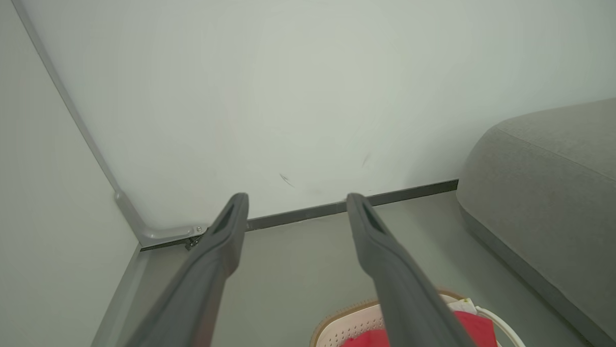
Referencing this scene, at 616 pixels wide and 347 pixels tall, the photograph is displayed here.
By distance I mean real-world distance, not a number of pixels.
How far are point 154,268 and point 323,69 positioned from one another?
778mm

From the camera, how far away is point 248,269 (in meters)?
0.71

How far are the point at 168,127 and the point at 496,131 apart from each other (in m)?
0.83

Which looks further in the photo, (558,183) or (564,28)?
(564,28)

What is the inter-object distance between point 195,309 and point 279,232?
0.79m

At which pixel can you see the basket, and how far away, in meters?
[343,324], 0.423 meters

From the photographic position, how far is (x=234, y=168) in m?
0.75

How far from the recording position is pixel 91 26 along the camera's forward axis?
0.54m

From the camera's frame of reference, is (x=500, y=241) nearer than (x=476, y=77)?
Yes

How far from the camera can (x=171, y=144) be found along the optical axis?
685mm

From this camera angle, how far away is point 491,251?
674 millimetres

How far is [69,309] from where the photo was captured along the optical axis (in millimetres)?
453

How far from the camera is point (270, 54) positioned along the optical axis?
0.62 m

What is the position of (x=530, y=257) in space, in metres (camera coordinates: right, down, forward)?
(0.462, 0.174, 0.490)

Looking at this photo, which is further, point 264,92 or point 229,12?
point 264,92

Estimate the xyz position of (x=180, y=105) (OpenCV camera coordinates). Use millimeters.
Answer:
(-336, -181, 643)

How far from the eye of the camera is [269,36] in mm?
603

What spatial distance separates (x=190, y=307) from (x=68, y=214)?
0.69m
